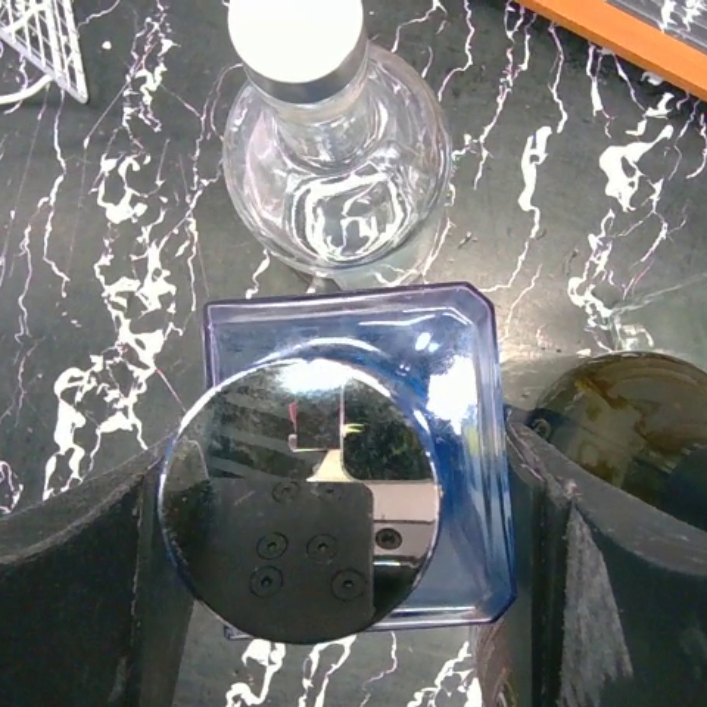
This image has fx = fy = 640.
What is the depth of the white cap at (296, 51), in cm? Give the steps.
Real span ≈ 3.0 cm
Endpoints: (236, 51), (361, 51)
Apparent span = 361 − 236 = 125 px
Distance from the camera = focal length × real span ÷ apparent span = 640 × 3.0 ÷ 125 = 15.4 cm
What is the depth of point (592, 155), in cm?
38.4
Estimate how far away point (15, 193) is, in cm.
38.9
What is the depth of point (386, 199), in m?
0.234
